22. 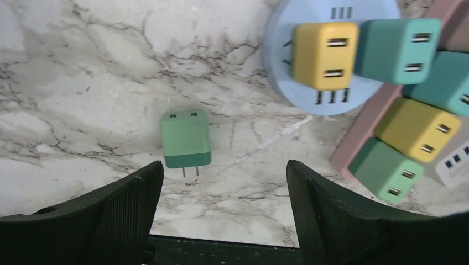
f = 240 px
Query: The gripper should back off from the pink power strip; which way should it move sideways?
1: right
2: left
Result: 2
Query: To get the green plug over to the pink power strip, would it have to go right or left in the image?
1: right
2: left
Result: 1
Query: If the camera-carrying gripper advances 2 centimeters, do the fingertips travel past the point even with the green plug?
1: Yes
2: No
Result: 2
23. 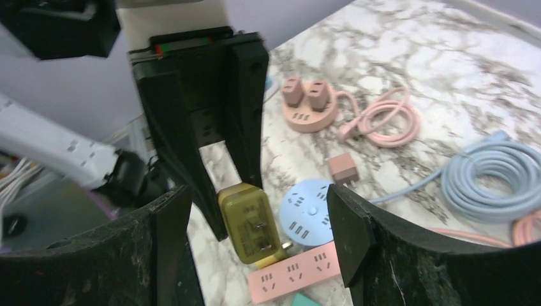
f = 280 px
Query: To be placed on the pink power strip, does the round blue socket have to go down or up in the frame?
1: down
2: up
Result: 1
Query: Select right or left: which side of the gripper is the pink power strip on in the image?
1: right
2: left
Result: 1
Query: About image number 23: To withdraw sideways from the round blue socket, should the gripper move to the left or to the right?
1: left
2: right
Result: 1
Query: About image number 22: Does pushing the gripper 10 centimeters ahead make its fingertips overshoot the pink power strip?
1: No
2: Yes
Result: 2
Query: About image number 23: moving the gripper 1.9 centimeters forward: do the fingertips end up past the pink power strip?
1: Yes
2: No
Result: 2
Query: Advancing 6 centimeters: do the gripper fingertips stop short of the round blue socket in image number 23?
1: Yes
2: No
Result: 1
